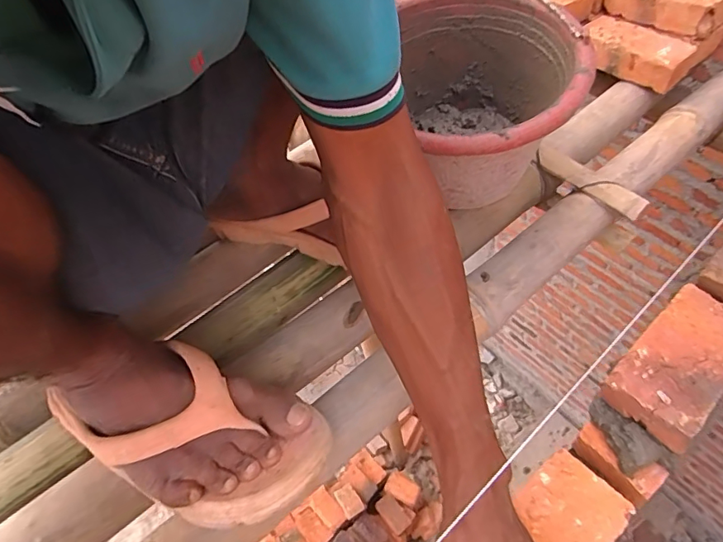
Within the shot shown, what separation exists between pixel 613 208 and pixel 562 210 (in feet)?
0.186

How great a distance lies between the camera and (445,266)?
32.3 centimetres

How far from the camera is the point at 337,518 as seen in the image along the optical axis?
6.572 feet

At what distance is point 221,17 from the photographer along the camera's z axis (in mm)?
239

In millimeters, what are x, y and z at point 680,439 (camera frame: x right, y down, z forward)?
(269, 142, 389)

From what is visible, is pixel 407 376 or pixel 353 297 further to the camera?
pixel 353 297

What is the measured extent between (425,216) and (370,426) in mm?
207

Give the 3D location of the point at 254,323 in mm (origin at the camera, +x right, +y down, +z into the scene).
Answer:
(-106, 53, 511)

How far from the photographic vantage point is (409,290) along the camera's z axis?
32.0 cm

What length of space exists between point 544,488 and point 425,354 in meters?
0.202

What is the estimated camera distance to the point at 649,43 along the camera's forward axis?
63.7cm

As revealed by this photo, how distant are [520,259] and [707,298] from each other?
189mm

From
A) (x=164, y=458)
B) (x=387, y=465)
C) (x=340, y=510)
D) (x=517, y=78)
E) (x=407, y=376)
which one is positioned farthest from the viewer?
(x=387, y=465)

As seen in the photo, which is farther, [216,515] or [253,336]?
[253,336]

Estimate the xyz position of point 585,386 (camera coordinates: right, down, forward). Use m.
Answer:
(1.027, 0.525, 2.140)

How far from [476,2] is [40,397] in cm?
60.0

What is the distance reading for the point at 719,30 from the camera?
2.107ft

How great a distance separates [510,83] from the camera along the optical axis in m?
0.565

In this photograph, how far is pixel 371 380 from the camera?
1.463 feet

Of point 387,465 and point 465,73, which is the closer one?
point 465,73

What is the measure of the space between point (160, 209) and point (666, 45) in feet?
2.275

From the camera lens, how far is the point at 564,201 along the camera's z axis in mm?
541

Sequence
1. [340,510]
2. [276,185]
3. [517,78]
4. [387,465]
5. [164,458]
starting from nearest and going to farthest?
[164,458], [276,185], [517,78], [340,510], [387,465]
